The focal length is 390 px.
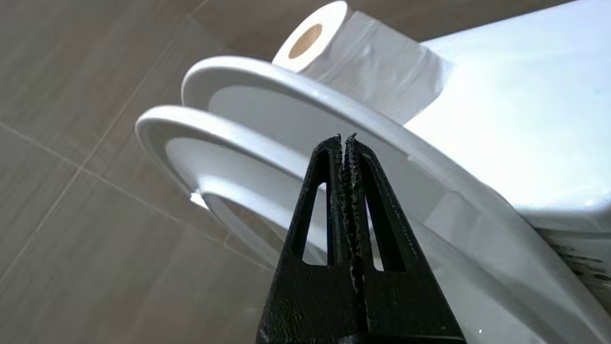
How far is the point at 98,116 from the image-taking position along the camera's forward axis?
25.72 inches

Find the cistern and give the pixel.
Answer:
(550, 102)

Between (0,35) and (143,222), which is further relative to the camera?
(143,222)

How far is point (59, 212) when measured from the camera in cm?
62.8

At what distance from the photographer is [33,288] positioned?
613 millimetres

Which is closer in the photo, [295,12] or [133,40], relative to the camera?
[295,12]

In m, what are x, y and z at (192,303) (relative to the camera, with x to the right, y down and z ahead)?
(-0.223, 0.258, 0.757)

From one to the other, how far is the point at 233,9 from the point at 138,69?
0.659 feet

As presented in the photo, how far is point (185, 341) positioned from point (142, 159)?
1.186 ft

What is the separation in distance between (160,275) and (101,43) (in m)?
0.423

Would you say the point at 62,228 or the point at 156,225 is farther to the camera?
the point at 156,225

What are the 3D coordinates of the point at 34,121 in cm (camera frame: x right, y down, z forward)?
(-42.9, -7.9, 60.4)

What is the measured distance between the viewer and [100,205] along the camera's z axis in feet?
2.168

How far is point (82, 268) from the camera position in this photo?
650 millimetres

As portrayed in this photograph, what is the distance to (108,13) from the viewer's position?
654 mm

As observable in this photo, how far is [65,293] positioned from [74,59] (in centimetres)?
38.6

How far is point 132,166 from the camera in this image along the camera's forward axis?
0.687 meters

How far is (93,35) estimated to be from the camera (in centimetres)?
64.3
